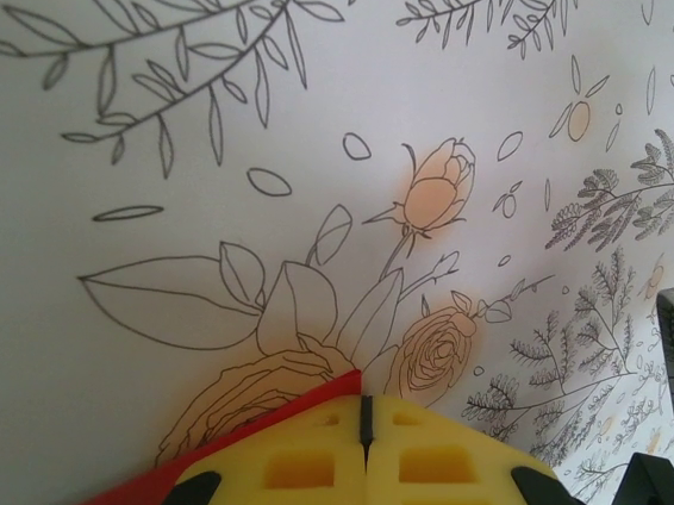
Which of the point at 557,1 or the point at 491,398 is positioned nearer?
the point at 557,1

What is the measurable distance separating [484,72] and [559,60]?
0.024 metres

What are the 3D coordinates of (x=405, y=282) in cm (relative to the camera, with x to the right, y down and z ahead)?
(1.3, 0.6, 9.0)

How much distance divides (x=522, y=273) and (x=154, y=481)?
0.296 feet

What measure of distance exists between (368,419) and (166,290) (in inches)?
1.54

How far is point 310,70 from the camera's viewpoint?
2.54 inches

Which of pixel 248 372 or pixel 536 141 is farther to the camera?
pixel 536 141

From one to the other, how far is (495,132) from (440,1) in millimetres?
29

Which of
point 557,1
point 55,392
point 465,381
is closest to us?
point 55,392

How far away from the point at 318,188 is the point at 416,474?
4.6 centimetres

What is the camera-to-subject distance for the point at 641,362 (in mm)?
193

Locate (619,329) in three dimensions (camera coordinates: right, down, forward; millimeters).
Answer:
(104, 28, 165)

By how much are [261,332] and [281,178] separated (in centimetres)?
2.5

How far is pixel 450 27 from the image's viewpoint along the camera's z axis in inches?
2.99

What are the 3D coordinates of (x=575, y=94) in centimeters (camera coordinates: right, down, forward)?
(5.4, -3.6, 10.2)

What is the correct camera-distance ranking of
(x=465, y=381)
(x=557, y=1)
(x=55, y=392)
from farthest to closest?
(x=465, y=381) > (x=557, y=1) > (x=55, y=392)

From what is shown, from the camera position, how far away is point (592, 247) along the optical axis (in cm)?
13.1

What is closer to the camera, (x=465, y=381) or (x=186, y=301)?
(x=186, y=301)

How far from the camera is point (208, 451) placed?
7.6cm

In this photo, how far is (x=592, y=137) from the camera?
11.2cm

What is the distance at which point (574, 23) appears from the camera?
9.4 cm

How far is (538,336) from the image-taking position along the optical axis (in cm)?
13.0

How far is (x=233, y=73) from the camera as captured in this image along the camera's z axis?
0.059 metres
